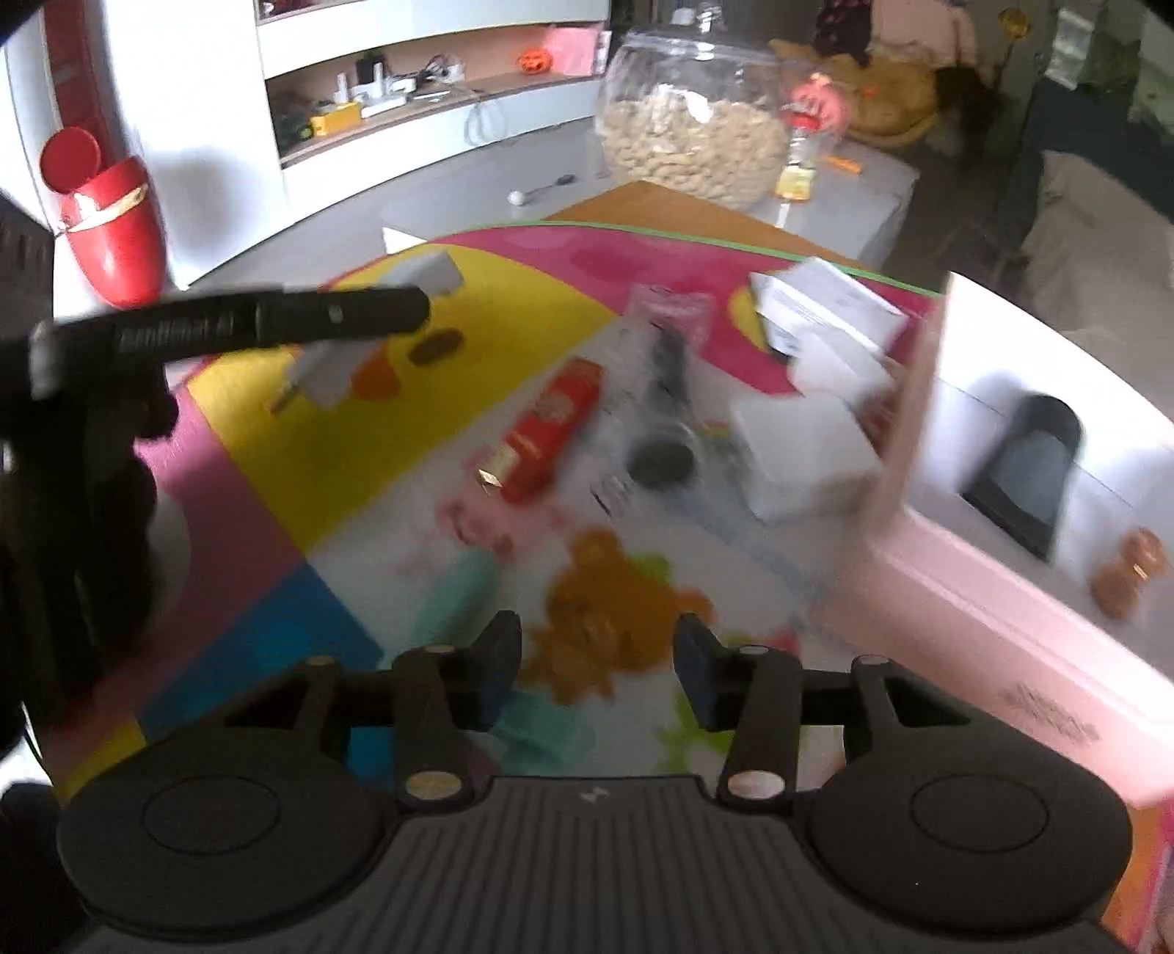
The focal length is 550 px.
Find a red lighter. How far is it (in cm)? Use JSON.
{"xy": [519, 465], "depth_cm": 21.1}
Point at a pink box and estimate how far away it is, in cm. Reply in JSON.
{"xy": [935, 591], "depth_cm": 13.1}
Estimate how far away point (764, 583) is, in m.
0.193
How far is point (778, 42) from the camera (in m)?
1.531
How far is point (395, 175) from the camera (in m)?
1.725
